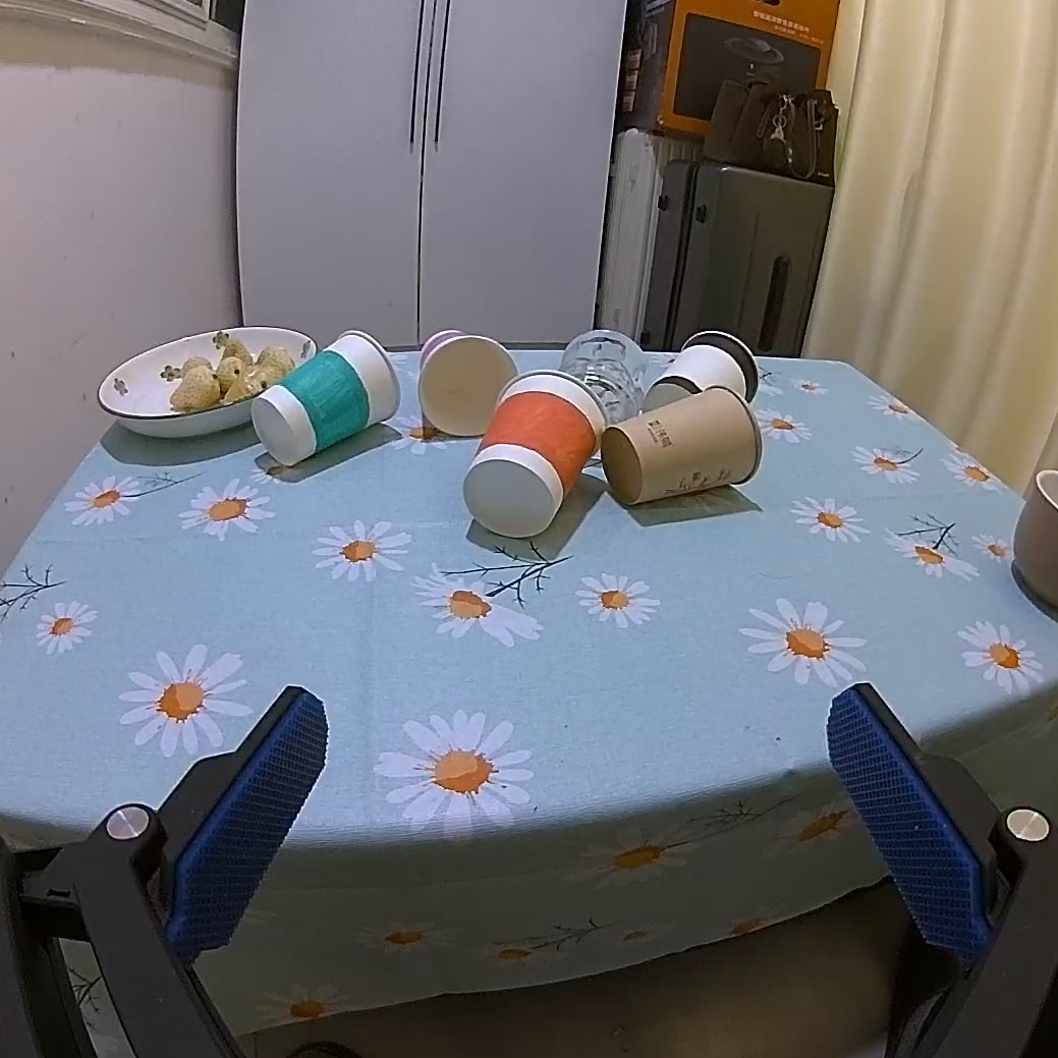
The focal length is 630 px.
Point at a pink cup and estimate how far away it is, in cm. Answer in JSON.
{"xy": [464, 386], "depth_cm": 44.4}
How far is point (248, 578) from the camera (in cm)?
30.6
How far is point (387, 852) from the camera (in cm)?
20.1
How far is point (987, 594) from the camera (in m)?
0.355
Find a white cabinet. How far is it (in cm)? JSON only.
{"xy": [437, 82], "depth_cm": 128.6}
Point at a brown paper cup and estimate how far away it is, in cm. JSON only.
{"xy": [683, 447], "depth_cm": 38.1}
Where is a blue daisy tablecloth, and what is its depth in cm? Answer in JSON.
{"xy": [539, 653], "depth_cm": 28.9}
